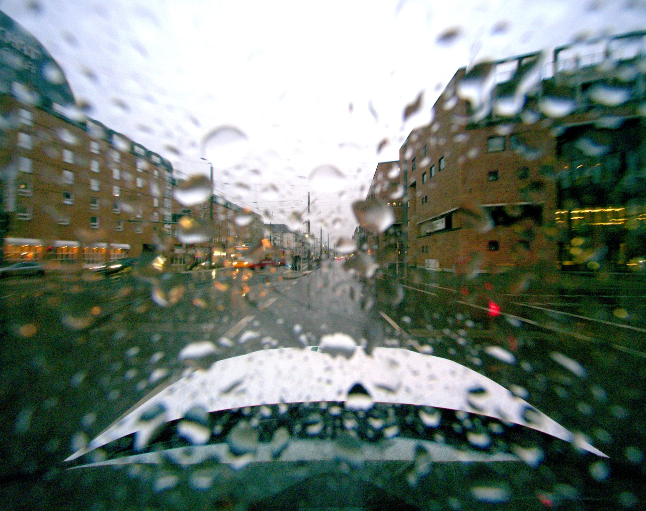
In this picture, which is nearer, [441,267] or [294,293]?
[294,293]

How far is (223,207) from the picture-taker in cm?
7400

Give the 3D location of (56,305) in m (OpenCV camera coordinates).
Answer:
(-8.58, 1.61, 7.64)

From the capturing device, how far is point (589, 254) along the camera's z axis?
20.5m

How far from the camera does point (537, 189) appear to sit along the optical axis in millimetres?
21934

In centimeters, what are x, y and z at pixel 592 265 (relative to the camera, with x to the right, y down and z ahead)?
(2233, 96, 2034)

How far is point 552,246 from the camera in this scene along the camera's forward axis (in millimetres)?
21554

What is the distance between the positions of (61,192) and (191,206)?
27.0 meters

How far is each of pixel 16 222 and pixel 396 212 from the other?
54398 millimetres

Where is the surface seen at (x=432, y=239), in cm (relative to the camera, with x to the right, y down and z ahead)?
(1326, -179, 3045)

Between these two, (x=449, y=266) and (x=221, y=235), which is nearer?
(x=449, y=266)

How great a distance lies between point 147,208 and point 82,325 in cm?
5027

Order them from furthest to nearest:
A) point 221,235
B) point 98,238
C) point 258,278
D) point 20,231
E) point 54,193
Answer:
point 221,235, point 98,238, point 54,193, point 20,231, point 258,278

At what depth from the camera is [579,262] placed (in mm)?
20949

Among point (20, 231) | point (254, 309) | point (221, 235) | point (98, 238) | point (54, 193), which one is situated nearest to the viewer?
point (254, 309)

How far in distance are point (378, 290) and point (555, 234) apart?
70.4ft

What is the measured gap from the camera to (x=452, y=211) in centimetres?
2561

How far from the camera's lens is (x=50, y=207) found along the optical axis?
30566 millimetres

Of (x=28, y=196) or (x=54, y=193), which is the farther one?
(x=54, y=193)

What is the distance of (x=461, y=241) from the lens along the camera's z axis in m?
23.8

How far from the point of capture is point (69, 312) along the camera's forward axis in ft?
21.8

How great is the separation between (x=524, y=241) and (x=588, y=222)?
185 inches

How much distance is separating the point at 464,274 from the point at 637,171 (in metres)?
14.4
